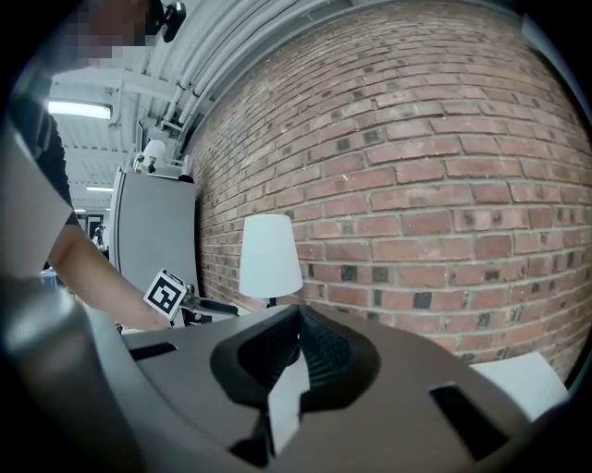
- Depth reading at point (383, 249)? Reply in plain English.
- The depth of point (383, 249) is 29.5 cm.
- the camera and the lamp seen at (269, 259) more than 60 cm apart? Return a boolean. It may not be in the frame, in which case answer "can't see it".
- false
